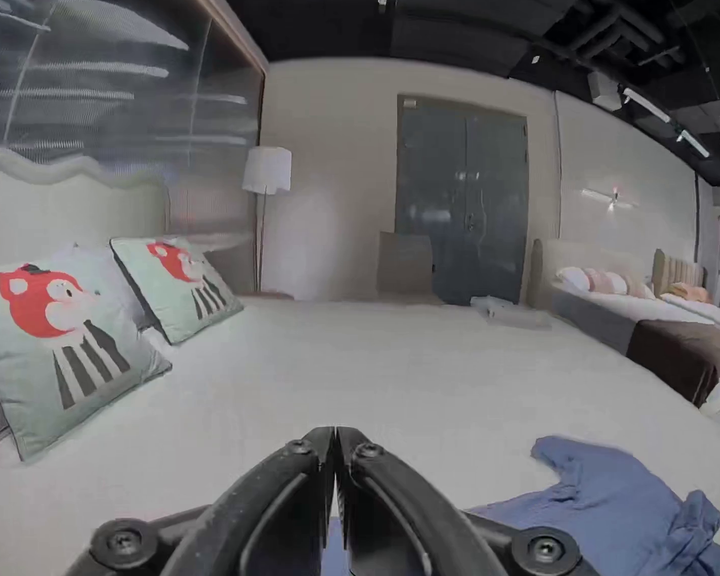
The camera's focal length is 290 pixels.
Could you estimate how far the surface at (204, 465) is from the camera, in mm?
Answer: 313 millimetres.
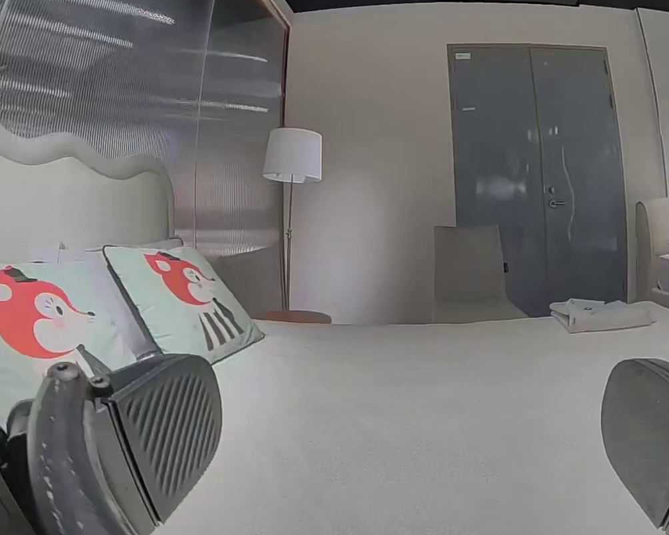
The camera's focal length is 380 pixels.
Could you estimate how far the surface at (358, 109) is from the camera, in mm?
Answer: 2831 millimetres.
